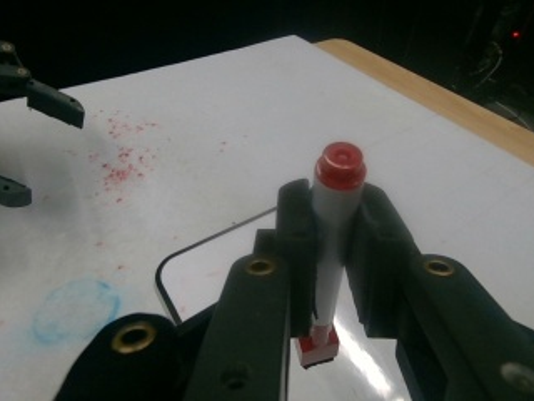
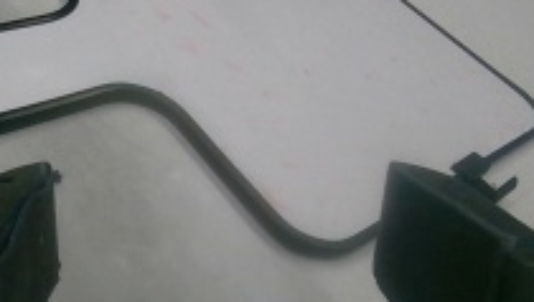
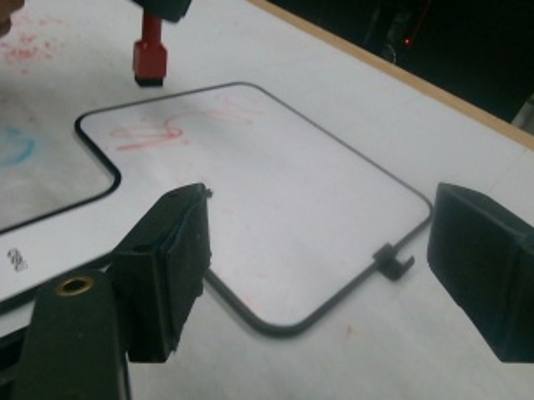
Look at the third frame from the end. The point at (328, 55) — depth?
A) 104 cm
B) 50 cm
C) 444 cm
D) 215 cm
B

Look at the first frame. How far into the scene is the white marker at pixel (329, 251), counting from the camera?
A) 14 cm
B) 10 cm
B

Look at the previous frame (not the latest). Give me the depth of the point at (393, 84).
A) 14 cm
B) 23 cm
B

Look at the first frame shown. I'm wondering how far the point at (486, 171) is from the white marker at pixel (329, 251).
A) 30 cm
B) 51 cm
A

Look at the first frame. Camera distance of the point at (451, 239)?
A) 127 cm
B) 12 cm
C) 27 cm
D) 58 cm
C

